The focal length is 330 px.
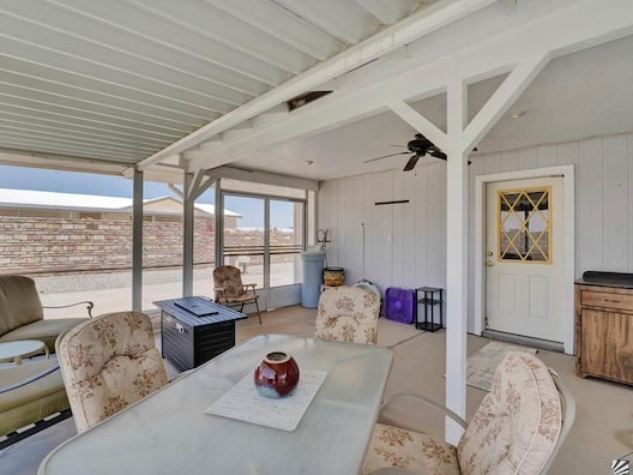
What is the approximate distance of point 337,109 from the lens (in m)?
2.57

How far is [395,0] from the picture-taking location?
1492mm

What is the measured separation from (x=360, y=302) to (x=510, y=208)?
3.18 metres

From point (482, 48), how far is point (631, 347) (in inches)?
116

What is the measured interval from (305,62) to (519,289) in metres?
3.96

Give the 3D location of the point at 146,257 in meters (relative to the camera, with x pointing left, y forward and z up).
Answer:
(2.64, 5.12, -0.31)

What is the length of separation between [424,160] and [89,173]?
193 inches

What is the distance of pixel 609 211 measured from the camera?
11.9ft

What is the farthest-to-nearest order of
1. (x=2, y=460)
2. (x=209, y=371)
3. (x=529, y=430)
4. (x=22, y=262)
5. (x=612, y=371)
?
(x=22, y=262), (x=612, y=371), (x=2, y=460), (x=209, y=371), (x=529, y=430)

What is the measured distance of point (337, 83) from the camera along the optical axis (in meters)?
2.45

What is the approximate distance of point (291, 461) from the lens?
97 cm

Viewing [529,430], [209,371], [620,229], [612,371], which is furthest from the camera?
[620,229]

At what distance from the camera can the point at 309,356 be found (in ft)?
6.00

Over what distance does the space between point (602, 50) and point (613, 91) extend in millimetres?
801

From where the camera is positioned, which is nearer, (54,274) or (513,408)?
(513,408)

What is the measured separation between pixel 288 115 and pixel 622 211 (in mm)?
3689

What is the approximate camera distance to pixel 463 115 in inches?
76.0

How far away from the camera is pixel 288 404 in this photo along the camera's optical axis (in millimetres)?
1284

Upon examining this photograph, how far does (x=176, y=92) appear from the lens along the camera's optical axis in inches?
100

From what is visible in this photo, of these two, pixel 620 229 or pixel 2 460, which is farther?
pixel 620 229

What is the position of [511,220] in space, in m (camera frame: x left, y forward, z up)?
(-2.60, 4.40, 0.23)

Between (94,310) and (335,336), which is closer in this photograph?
(335,336)

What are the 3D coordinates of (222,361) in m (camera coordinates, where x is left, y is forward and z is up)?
(0.50, 1.75, -0.65)
